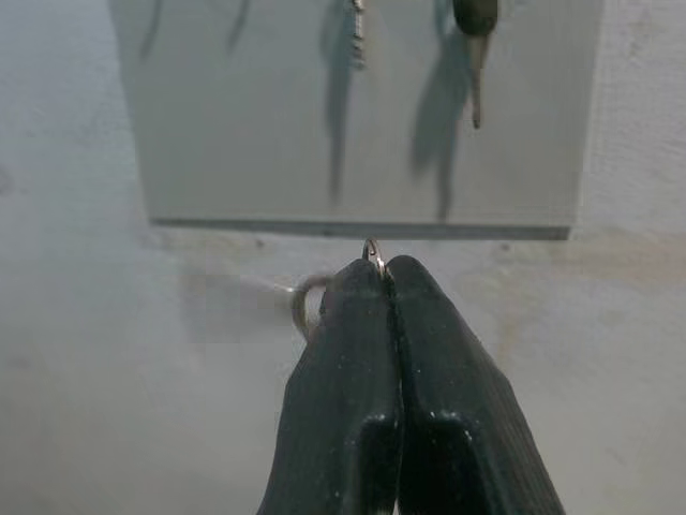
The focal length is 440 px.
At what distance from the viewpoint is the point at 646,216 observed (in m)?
0.243

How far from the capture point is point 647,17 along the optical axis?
0.213 meters

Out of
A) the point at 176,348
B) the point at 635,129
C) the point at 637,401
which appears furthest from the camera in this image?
the point at 176,348

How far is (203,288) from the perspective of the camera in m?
0.328

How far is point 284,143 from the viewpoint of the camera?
10.91 inches

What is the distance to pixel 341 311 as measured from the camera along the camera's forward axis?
71 millimetres

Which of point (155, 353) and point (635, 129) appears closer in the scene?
point (635, 129)

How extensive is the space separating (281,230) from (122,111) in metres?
0.139

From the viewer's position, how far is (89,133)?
0.312 m

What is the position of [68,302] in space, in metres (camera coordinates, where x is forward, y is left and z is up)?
(0.365, 0.236, -0.042)

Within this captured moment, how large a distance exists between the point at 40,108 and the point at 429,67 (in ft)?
0.926

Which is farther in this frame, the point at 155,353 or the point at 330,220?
the point at 155,353

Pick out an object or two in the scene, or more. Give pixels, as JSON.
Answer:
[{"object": "metal key ring", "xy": [309, 300]}]

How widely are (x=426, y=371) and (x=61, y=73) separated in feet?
1.153

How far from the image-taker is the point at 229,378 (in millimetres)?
348

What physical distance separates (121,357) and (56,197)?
0.142m

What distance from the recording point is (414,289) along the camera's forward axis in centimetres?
7.9

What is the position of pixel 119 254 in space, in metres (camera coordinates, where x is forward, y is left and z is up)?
(0.337, 0.177, -0.002)
